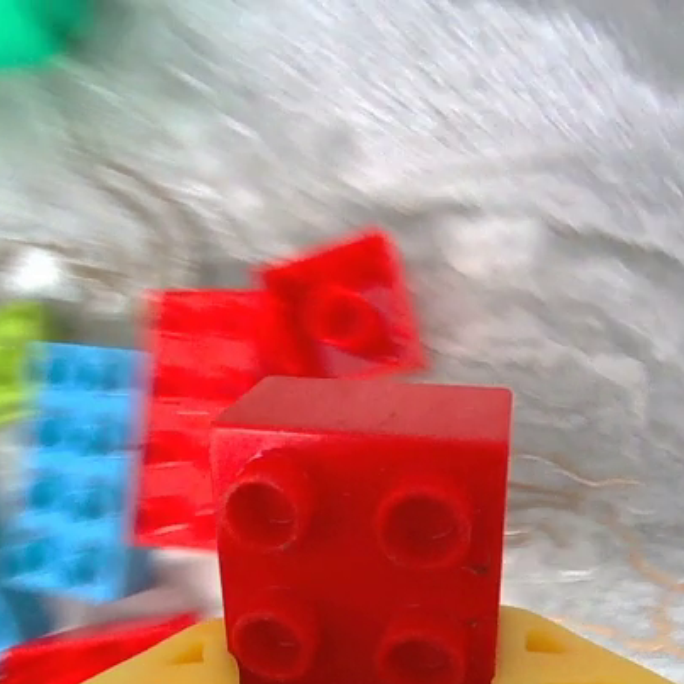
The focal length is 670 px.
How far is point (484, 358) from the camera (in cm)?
16.3
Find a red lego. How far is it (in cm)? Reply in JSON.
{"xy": [360, 491], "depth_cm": 6.6}
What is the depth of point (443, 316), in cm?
16.6
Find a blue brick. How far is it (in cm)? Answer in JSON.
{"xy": [67, 550], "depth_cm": 16.8}
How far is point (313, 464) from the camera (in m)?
0.067
